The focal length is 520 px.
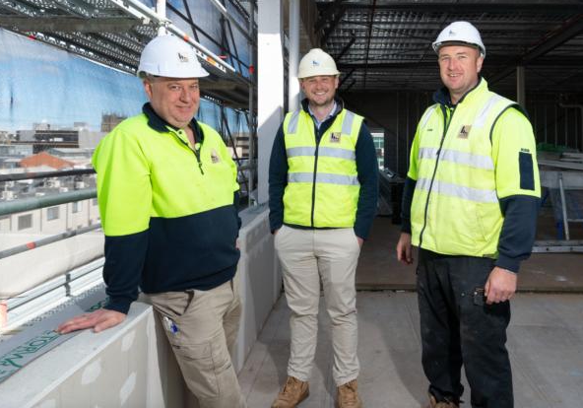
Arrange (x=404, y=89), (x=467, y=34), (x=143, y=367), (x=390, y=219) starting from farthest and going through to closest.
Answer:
(x=404, y=89), (x=390, y=219), (x=467, y=34), (x=143, y=367)

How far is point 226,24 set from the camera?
300 inches

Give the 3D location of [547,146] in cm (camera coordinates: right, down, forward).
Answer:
(931, -210, 1912)

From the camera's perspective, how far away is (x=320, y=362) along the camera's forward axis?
368 cm

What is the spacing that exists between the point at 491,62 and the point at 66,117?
15.6 m

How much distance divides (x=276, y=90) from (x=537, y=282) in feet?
11.1

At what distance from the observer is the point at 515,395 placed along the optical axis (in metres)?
3.17

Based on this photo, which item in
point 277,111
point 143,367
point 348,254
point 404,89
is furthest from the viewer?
point 404,89

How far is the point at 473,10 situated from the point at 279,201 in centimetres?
902

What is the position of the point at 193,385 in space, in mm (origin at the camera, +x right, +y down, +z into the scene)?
(-400, 741, 2137)

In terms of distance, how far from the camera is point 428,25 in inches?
481

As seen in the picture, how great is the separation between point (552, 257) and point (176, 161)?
6122 millimetres

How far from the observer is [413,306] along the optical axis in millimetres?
4961

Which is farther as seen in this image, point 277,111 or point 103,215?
point 277,111

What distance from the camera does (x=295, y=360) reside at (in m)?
3.09

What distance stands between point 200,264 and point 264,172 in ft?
10.6

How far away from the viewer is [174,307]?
6.81 feet

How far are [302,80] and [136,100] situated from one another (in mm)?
1628

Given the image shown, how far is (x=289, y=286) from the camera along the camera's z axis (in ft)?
10.2

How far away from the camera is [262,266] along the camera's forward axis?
4292 mm

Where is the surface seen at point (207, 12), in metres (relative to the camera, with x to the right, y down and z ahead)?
(-1.03, -2.34, 6.41)

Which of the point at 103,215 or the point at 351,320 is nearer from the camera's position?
the point at 103,215

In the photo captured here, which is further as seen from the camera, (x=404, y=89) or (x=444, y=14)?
(x=404, y=89)
